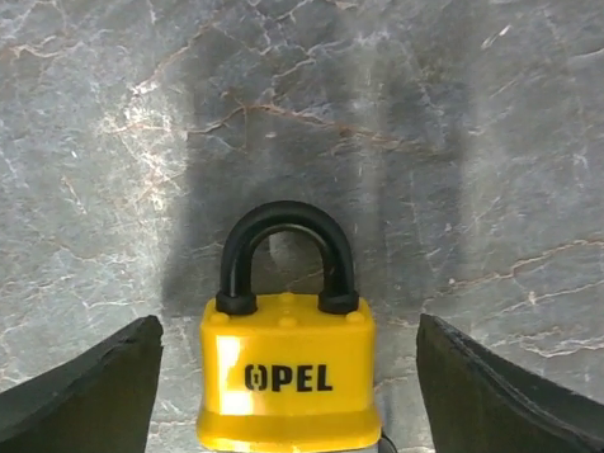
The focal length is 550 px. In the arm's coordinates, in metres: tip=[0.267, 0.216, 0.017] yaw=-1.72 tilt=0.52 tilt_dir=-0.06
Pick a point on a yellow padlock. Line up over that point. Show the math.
Yellow padlock: pixel (289, 406)
Going straight down, the gripper lands at: (288, 328)
Gap right in the picture ≈ 0.002 m
Gap up in the picture ≈ -0.012 m
Picture right, in the arm's axes = (cos(yaw), sin(yaw)) = (cos(-1.72), sin(-1.72)) = (-0.149, -0.989)
Picture up, in the arm's axes = (-sin(yaw), cos(yaw)) = (0.989, -0.149)
Move = gap right · picture right + gap up · picture up = 0.002 · (-0.149, -0.989) + (-0.012) · (0.989, -0.149) = (-0.012, 0.000) m
Goal = tip + move = (0.267, 0.216) + (-0.012, 0.000) = (0.255, 0.216) m
Length of the move = √((-0.012)² + 0.000²) = 0.012 m
Lined up already (within 0.02 m)? 0.012 < 0.02, so yes
